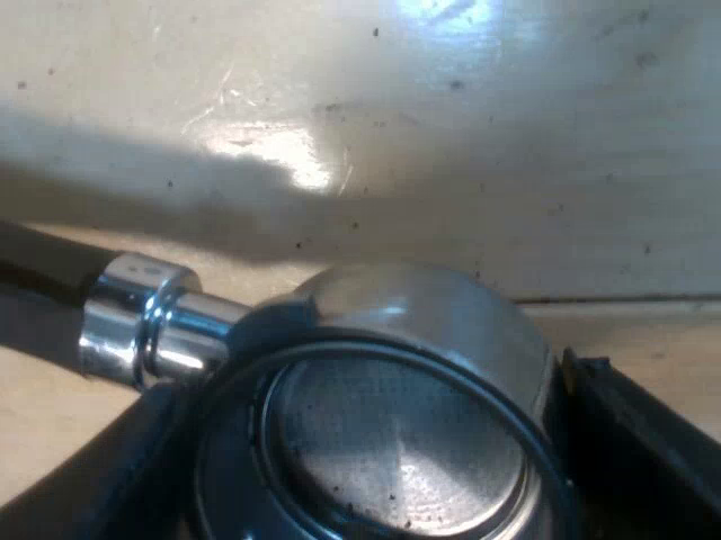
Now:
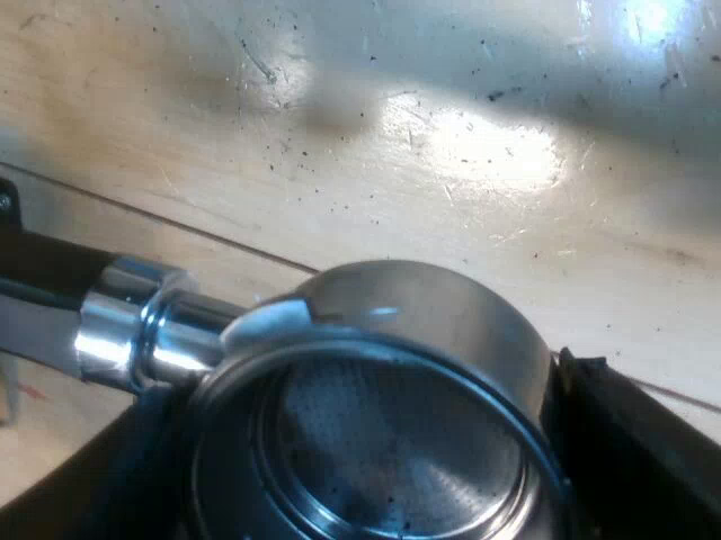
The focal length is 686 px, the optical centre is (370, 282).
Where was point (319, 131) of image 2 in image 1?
out of view
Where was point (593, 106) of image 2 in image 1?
out of view
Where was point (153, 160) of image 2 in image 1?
out of view
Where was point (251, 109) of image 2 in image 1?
out of view
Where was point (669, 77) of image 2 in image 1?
out of view
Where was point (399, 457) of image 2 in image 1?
moved
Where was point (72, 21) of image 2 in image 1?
out of view
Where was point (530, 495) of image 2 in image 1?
moved
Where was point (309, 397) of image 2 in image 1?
moved
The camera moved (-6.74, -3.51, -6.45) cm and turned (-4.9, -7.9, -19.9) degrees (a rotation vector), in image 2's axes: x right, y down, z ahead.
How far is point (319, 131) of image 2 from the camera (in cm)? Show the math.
In image 1: out of view, so can't triangulate
Depth by eye ≈ 24.4 cm
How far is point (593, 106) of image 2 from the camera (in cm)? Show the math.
In image 1: out of view, so can't triangulate
Depth by eye ≈ 19.9 cm
